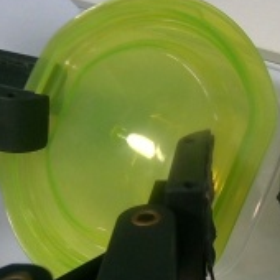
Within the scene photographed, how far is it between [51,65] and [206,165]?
86 millimetres

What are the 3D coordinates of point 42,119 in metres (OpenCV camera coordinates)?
(-0.031, -0.007, 0.125)

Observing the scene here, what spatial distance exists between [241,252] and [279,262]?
16mm

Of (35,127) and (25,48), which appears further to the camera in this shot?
(25,48)

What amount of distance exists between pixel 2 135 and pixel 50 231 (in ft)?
0.141

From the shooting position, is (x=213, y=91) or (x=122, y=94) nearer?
(x=213, y=91)

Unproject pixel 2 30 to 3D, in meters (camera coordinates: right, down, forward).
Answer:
(-0.115, -0.094, 0.339)

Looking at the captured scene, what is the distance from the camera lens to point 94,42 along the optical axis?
141 millimetres

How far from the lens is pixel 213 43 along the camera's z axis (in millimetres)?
116

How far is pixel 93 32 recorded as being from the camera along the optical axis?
0.457ft

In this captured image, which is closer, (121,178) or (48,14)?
(121,178)

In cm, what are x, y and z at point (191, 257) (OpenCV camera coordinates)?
(1.1, 2.5, 7.5)

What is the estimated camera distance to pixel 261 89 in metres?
0.094

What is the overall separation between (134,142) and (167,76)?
0.027m

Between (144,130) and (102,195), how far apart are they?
0.029m

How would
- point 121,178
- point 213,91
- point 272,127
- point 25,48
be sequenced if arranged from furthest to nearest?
point 25,48
point 121,178
point 213,91
point 272,127

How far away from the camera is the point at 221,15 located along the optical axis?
109mm

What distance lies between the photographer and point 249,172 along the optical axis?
90mm

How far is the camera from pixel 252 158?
0.089 m

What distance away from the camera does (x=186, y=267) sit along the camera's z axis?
0.076m

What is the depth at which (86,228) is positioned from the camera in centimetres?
14.0

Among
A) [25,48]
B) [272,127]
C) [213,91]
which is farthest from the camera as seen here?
[25,48]

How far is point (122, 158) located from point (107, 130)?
0.040 feet
